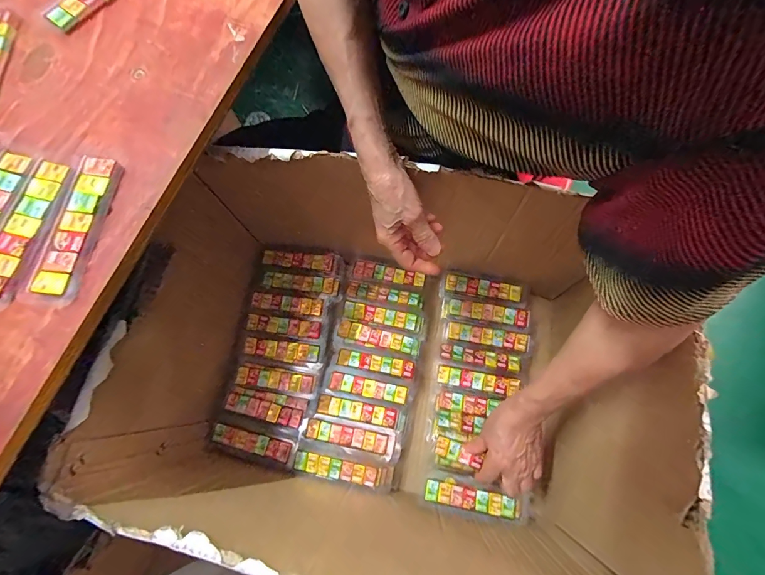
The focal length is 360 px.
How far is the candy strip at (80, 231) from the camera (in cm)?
29.2
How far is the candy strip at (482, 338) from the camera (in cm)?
57.0
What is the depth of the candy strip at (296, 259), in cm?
60.9
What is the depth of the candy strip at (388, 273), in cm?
59.8
